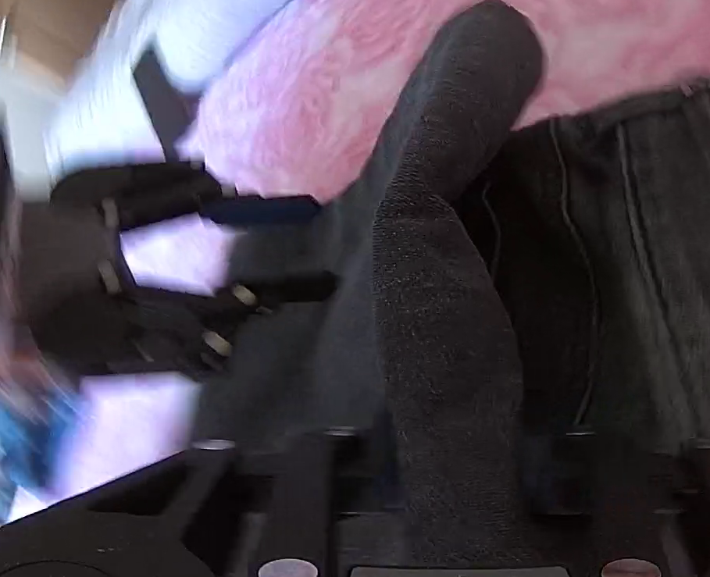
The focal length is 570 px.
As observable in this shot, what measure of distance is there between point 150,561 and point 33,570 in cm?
1.5

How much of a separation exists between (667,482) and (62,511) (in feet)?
0.278

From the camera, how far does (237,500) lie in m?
0.082

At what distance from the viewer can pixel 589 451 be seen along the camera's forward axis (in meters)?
0.084

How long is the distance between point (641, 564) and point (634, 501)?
0.048ft

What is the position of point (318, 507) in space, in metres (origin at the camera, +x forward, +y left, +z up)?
(0.072, 0.005, -0.028)

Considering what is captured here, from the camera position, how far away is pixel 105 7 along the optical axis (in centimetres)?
189.1

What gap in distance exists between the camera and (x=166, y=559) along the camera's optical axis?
0.198 ft

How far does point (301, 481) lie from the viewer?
80 mm

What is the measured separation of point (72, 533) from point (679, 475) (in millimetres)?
85

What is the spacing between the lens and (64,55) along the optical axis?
1.792 meters

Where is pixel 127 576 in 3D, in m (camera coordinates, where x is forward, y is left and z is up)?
(0.057, 0.026, -0.032)

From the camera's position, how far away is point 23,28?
5.504 ft

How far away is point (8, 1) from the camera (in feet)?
5.344

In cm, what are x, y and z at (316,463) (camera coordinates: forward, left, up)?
(8.4, 0.6, -2.6)

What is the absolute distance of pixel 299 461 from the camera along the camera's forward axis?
8.6cm
